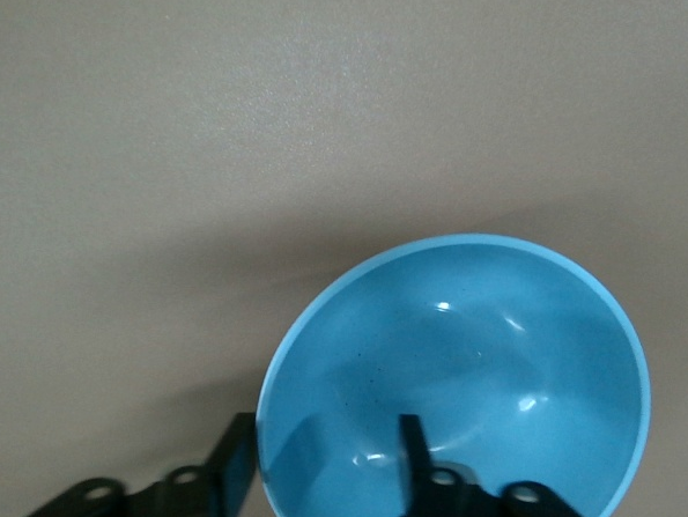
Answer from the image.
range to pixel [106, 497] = 10.5 cm
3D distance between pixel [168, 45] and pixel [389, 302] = 13.0 cm
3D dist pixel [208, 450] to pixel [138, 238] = 9.9 cm
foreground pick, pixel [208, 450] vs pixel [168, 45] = pixel [168, 45]
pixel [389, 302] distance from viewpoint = 17.9 cm
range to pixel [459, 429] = 19.2 cm
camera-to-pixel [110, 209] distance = 18.1 cm
